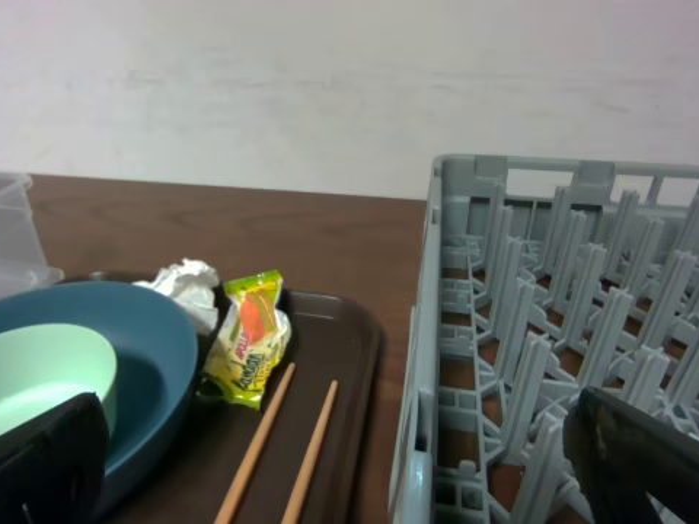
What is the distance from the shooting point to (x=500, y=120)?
55.0cm

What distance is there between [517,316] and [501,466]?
86mm

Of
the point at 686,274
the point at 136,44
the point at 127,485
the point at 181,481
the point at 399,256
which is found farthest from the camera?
the point at 136,44

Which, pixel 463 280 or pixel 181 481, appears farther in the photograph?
pixel 463 280

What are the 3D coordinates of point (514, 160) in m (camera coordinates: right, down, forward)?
(0.156, -0.096, 0.452)

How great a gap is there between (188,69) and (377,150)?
26.0 cm

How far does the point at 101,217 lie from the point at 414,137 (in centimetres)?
39.6

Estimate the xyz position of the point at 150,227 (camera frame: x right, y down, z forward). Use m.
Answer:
(-0.234, -0.040, 0.544)

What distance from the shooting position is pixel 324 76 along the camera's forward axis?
1.838ft

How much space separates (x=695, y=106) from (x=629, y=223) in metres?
0.18

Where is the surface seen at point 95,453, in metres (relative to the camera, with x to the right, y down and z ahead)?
(-0.049, 0.037, 0.089)

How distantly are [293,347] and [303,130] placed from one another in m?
0.33

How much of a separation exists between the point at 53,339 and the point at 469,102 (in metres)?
0.47

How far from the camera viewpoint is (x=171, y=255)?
49.0cm

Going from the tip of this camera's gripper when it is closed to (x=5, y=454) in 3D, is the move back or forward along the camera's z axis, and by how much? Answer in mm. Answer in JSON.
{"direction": "back", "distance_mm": 26}

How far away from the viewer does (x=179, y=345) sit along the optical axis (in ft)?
1.03

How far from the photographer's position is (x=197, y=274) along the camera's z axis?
0.37 metres

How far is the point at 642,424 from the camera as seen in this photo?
78mm

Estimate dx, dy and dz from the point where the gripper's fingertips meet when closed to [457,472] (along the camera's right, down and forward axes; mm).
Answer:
(62, 79, 162)

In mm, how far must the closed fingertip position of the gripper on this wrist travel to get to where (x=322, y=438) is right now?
207

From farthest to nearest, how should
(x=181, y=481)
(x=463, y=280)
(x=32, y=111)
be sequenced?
(x=32, y=111)
(x=463, y=280)
(x=181, y=481)

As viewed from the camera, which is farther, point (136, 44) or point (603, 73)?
point (136, 44)

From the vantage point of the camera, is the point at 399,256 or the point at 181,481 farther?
the point at 399,256

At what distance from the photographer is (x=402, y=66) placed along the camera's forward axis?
0.54 meters

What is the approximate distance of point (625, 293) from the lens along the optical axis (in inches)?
10.66

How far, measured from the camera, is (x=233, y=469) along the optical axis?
0.884 ft

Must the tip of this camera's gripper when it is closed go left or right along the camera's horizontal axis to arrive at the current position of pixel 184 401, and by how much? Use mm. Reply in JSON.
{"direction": "left", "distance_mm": 88}
